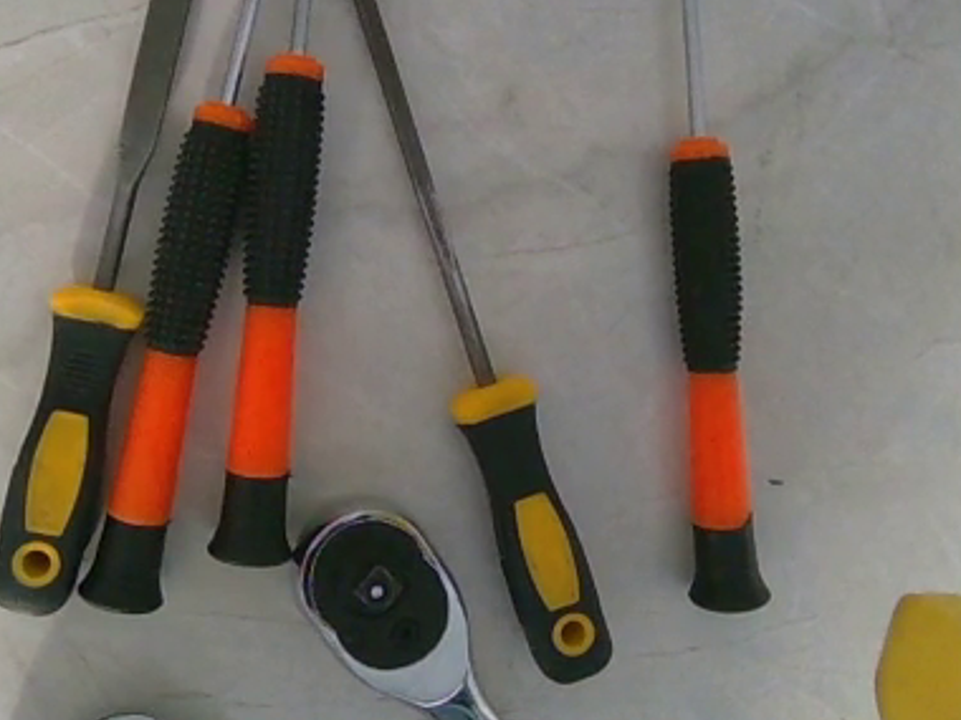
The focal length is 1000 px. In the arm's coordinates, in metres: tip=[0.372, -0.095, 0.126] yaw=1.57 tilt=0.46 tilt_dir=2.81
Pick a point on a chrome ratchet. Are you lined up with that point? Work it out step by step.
Chrome ratchet: at (400, 607)
Spot straight below the gripper: (295, 455)
Offset right in the image ≈ 0.019 m
Offset up in the image ≈ -0.028 m
Image right, in the arm's axes = (cos(yaw), sin(yaw)) = (cos(1.57), sin(1.57)) = (0.001, 1.000)
Image up, in the arm's axes = (-sin(yaw), cos(yaw)) = (-1.000, 0.001)
Move = offset right × image right + offset up × image up = 0.019 × (0.001, 1.000) + (-0.028) × (-1.000, 0.001) = (0.028, 0.019) m
New position = tip + move = (0.372, -0.095) + (0.028, 0.019) = (0.400, -0.076) m
Distance to move = √(0.028² + 0.019²) = 0.034 m
Lined up (within 0.02 m)? 0.034 ≥ 0.02, so no
